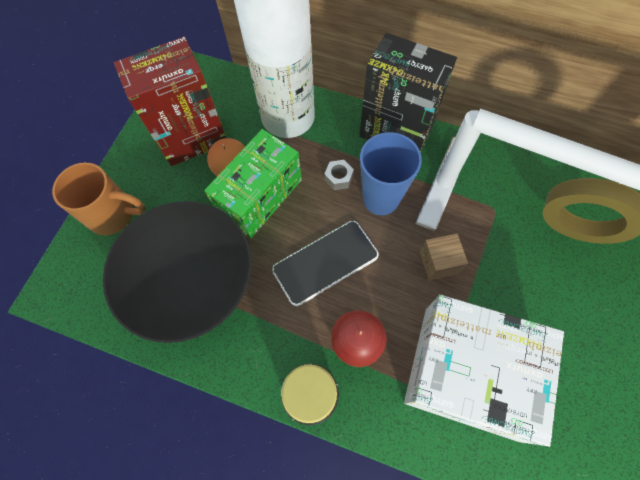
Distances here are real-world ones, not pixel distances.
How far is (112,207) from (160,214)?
0.223 feet

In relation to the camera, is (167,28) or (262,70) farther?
(167,28)

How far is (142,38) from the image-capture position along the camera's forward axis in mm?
2035

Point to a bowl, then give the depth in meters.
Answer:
(177, 272), 0.625 meters

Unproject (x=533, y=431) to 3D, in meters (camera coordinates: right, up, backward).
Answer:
(0.227, -0.204, -0.470)

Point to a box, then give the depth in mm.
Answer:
(256, 182), 590 mm

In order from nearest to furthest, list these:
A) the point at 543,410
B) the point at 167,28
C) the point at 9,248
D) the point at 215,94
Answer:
the point at 543,410 < the point at 215,94 < the point at 9,248 < the point at 167,28

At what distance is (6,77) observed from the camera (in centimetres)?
196.6

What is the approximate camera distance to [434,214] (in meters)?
0.64

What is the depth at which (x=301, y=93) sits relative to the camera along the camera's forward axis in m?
0.63

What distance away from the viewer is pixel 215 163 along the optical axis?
639 mm

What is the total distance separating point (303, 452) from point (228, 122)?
3.587ft

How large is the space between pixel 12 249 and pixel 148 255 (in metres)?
1.39

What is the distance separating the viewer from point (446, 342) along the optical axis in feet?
1.66

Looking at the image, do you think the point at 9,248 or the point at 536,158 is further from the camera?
the point at 9,248

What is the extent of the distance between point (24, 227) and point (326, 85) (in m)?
1.37

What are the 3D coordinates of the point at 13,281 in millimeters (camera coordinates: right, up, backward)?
(-1122, -152, -1615)

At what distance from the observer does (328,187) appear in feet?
2.21

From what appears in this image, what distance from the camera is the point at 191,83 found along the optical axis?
22.39 inches
